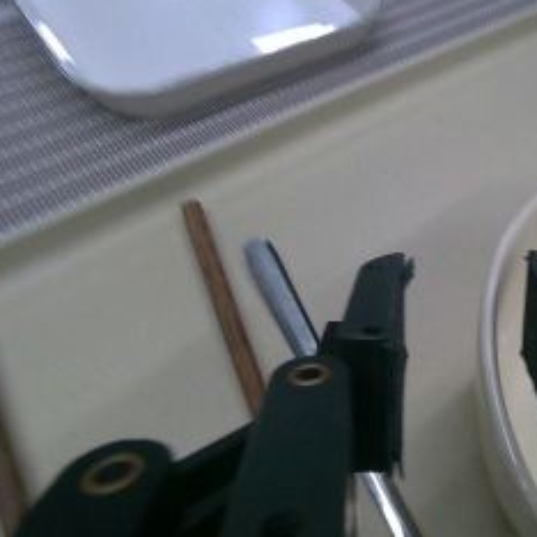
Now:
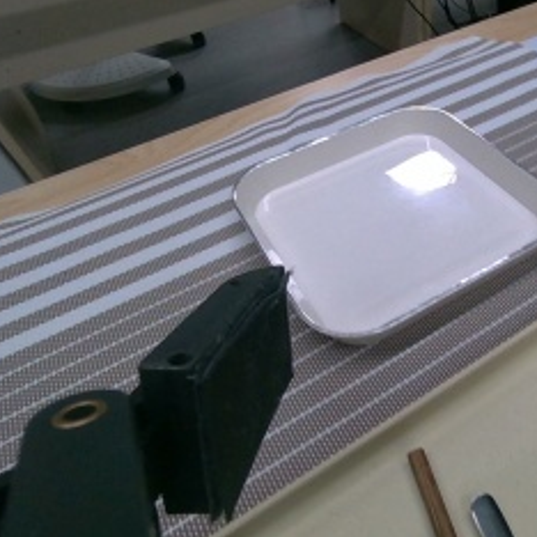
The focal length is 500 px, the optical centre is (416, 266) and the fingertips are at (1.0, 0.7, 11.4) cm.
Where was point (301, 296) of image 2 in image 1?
[58, 46]
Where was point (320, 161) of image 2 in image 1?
out of view
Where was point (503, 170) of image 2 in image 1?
out of view
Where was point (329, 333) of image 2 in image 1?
[92, 90]
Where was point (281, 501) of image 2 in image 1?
[24, 240]
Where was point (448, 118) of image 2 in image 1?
out of view
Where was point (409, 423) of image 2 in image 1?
[187, 178]
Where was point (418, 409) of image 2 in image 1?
[197, 162]
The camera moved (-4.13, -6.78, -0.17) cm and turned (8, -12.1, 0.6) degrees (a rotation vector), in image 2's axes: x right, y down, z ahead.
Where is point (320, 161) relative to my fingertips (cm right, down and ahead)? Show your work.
Same point in image 1: out of view, so can't triangulate
Depth by eye ≈ 32.4 cm
Right of the camera = (x − centre x) × depth ÷ focal length = (320 − 416) × 32.4 ÷ 500 = -6.2 cm
Down from the camera = (y − centre y) × depth ÷ focal length = (161 − 266) × 32.4 ÷ 500 = -6.8 cm
From the fingertips = (right, down, depth) − fingertips = (-6.2, -6.8, 32.4) − (1.0, 0.7, 11.4) = (-7.2, -7.5, 21.0) cm
Between the fingers? no
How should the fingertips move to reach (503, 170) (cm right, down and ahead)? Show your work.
Same point in image 1: out of view, so can't triangulate
Depth by eye ≈ 30.0 cm
Right of the camera = (x − centre x) × depth ÷ focal length = (503 − 416) × 30.0 ÷ 500 = 5.2 cm
Down from the camera = (y − centre y) × depth ÷ focal length = (170 − 266) × 30.0 ÷ 500 = -5.8 cm
From the fingertips = (right, down, depth) − fingertips = (5.2, -5.8, 30.0) − (1.0, 0.7, 11.4) = (4.2, -6.5, 18.6) cm
Between the fingers? no
